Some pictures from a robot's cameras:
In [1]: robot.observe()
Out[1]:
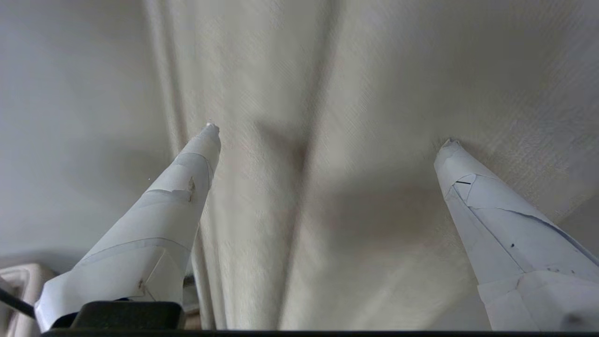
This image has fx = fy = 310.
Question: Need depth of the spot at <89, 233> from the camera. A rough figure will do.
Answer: ~681 millimetres

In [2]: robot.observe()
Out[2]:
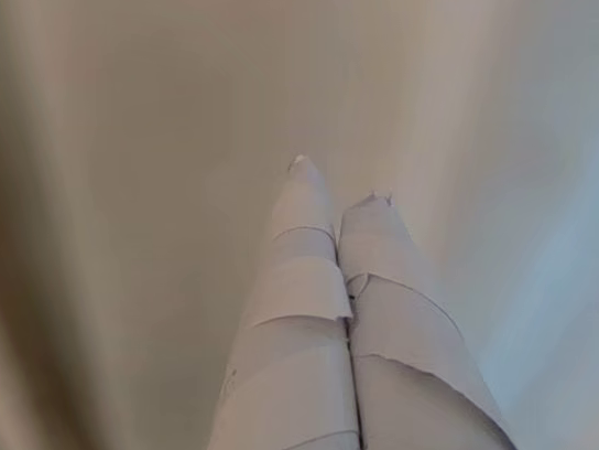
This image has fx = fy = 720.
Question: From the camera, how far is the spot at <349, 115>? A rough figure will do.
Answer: ~457 millimetres

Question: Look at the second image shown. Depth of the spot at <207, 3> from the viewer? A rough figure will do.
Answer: ~425 millimetres

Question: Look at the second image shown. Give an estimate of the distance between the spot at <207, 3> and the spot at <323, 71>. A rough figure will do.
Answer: ~78 millimetres

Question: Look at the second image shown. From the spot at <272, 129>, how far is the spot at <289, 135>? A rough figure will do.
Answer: ~12 millimetres

